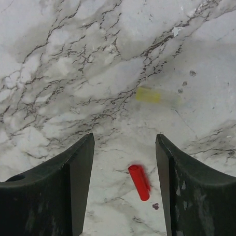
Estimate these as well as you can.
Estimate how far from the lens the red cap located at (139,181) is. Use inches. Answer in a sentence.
The red cap located at (139,181) has a depth from the camera of 8.4 inches.

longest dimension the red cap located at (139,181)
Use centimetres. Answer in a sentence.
The actual length of the red cap located at (139,181) is close to 4.2 centimetres.

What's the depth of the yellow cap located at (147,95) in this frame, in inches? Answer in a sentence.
Relative to the camera, the yellow cap located at (147,95) sits at a depth of 7.5 inches.

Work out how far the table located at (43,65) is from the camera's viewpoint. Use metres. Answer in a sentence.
The range from the camera to the table located at (43,65) is 0.200 metres.

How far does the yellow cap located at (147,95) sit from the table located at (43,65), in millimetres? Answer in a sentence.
The real-world distance between the table located at (43,65) and the yellow cap located at (147,95) is approximately 107 millimetres.

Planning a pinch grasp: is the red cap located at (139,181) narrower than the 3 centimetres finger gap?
Yep

